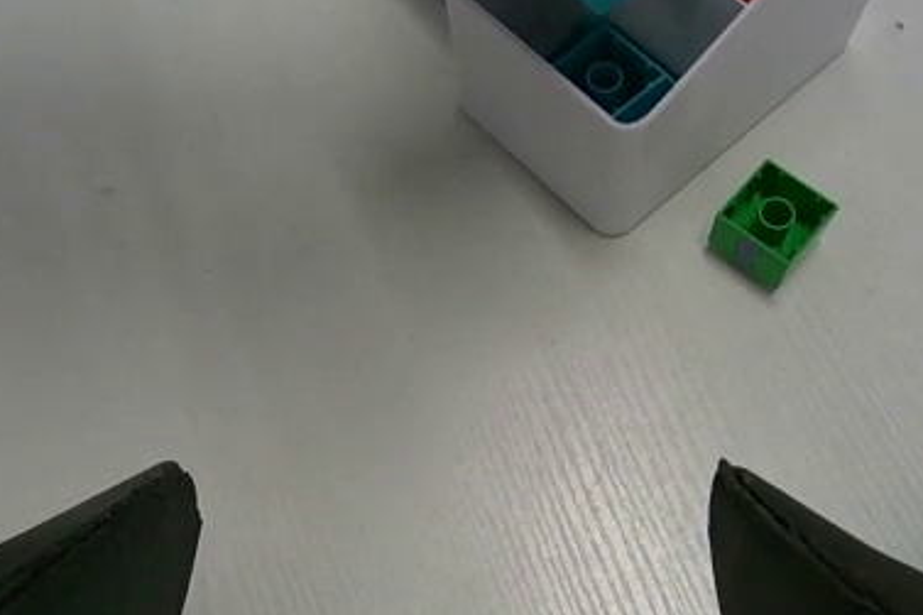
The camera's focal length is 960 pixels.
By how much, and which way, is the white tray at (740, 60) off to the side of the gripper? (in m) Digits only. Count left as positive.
-0.086

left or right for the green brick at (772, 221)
right

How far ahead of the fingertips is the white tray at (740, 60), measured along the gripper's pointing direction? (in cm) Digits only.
19.9

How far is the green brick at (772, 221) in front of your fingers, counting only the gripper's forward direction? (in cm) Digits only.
18.9

